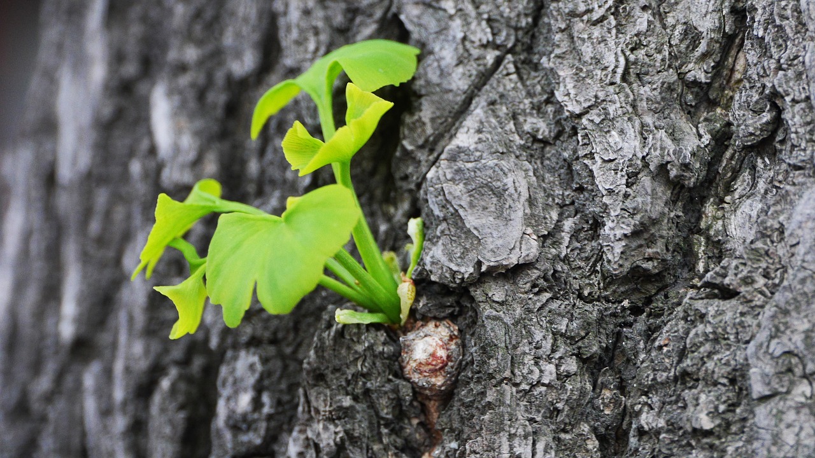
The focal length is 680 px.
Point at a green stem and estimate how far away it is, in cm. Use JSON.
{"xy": [361, 226], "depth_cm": 14.6}
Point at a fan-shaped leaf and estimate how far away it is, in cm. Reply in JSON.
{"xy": [326, 69], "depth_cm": 15.5}
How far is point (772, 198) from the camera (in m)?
0.133
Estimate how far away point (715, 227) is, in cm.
14.1
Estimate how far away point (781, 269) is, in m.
0.127
